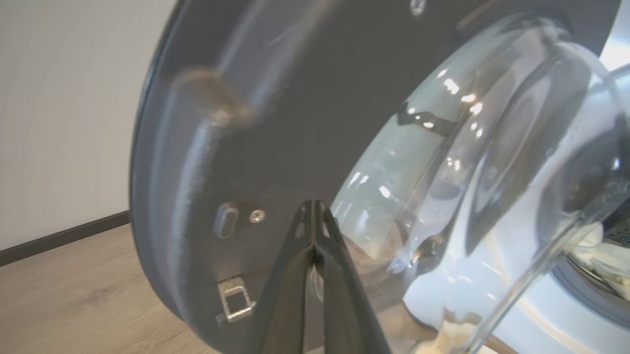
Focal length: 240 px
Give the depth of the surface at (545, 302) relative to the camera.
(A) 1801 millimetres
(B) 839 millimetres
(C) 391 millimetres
C
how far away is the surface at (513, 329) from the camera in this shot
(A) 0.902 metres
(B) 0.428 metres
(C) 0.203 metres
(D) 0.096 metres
B
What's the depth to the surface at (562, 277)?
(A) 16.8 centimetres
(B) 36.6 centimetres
B
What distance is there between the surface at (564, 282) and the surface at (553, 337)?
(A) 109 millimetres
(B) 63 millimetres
A
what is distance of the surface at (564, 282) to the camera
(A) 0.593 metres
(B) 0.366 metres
B
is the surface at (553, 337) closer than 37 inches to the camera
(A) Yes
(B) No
A
